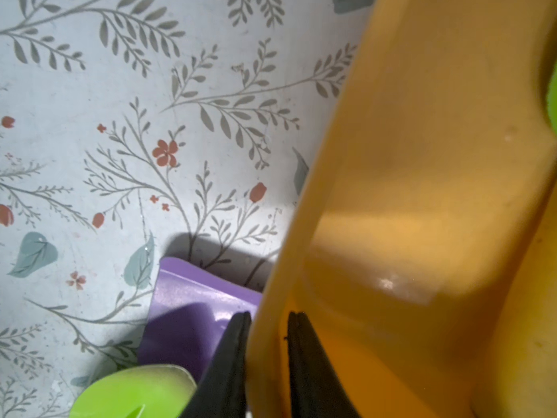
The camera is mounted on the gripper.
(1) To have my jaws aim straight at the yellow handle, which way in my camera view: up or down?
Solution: down
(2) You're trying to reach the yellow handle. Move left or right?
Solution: right
